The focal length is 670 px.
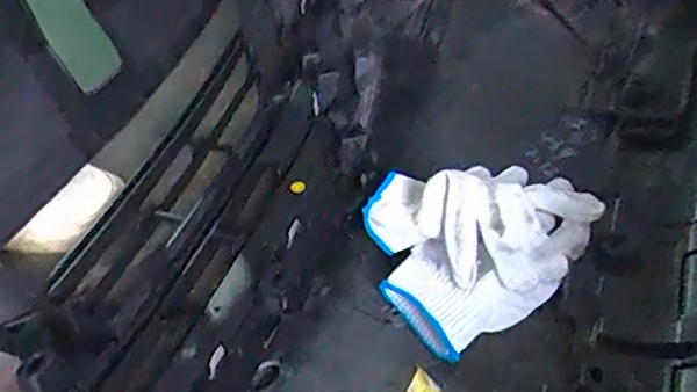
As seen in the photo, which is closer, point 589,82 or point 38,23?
point 38,23

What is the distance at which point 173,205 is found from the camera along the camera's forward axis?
0.587 m

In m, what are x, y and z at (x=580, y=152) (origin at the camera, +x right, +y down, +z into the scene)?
(0.232, -0.044, 0.668)

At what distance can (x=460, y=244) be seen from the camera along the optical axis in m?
0.515

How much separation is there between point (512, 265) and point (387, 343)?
11.1 cm

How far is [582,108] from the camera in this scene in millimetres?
692

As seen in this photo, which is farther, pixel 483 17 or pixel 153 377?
pixel 483 17

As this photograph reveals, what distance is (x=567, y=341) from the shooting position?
0.489 meters

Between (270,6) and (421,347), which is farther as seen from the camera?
(270,6)

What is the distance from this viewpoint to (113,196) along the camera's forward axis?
61.1cm

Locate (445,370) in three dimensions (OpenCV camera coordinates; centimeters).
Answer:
(7.0, 12.7, 48.4)

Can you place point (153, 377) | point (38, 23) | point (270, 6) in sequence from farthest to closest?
1. point (270, 6)
2. point (38, 23)
3. point (153, 377)

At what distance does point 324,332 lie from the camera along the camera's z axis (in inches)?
19.57

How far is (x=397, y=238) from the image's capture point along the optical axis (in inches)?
20.89

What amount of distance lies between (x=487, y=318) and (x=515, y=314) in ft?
0.072

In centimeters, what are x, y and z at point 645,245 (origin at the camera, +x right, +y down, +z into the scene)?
(24.2, 4.0, 54.3)

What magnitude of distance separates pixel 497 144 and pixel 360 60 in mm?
289

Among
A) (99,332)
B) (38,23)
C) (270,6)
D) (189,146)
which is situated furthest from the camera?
(270,6)

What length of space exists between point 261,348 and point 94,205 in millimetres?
233

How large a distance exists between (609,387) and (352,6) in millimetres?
522

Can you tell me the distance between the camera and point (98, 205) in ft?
1.987

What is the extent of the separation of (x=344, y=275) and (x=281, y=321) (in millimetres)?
63

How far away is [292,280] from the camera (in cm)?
52.1
